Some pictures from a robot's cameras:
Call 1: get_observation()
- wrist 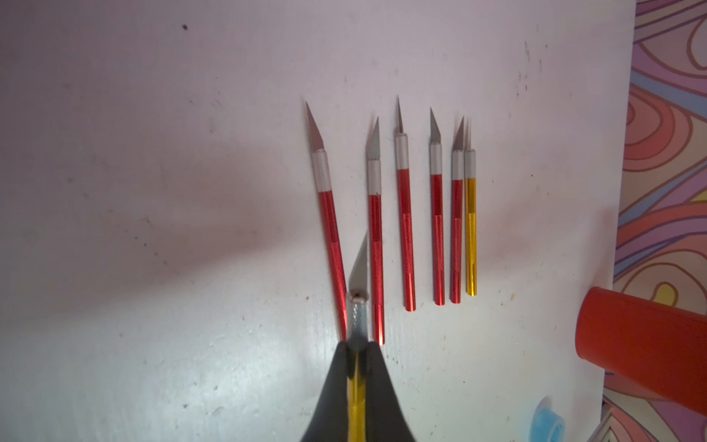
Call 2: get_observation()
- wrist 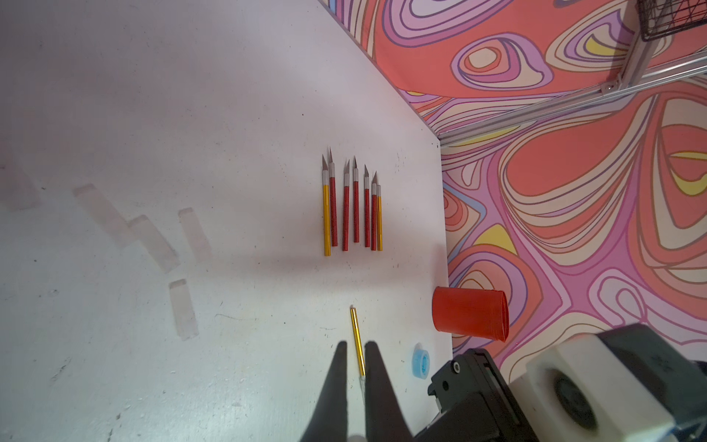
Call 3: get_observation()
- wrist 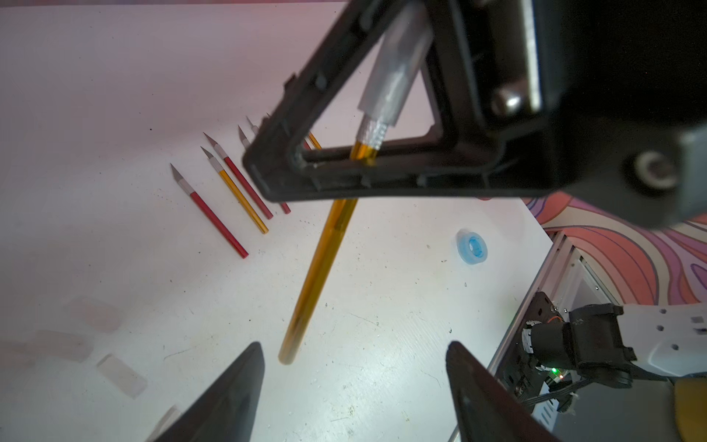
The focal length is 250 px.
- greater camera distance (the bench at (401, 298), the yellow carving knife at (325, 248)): The bench
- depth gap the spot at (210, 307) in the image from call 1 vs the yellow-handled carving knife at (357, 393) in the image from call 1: 2.4 cm
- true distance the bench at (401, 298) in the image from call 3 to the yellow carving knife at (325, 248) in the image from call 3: 28.5 cm
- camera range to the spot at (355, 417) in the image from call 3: 27.7 cm
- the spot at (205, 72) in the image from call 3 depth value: 36.1 cm
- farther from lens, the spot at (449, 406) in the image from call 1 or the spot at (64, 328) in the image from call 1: The spot at (449, 406) in the image from call 1
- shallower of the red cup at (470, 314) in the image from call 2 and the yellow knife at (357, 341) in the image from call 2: The yellow knife
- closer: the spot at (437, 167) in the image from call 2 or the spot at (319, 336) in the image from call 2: The spot at (319, 336) in the image from call 2
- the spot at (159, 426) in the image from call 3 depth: 21.5 cm
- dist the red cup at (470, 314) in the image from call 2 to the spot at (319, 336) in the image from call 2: 39.9 cm
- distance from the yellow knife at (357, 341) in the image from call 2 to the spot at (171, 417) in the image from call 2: 23.1 cm
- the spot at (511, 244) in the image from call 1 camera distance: 24.6 cm
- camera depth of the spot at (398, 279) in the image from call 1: 17.5 cm
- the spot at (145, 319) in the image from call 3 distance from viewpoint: 23.6 cm
